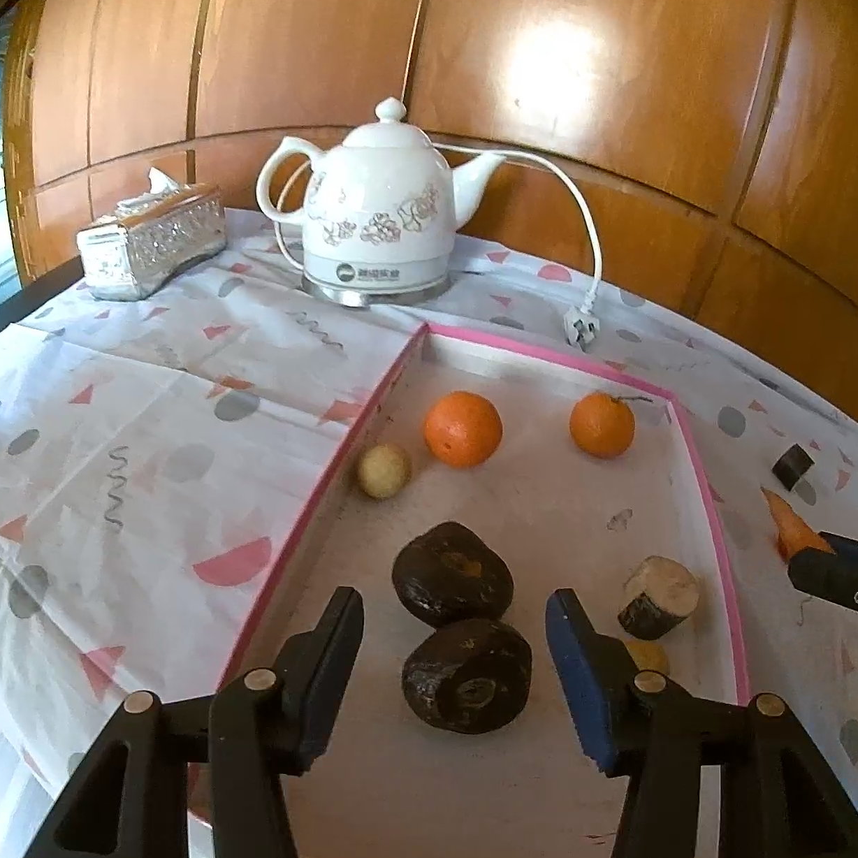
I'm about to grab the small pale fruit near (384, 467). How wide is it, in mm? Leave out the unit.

26

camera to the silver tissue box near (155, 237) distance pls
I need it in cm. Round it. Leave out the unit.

32

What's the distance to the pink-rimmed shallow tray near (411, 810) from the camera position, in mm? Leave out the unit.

114

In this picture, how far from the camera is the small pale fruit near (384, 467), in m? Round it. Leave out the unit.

0.19

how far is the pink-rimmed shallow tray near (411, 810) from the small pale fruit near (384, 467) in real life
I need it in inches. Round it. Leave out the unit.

6

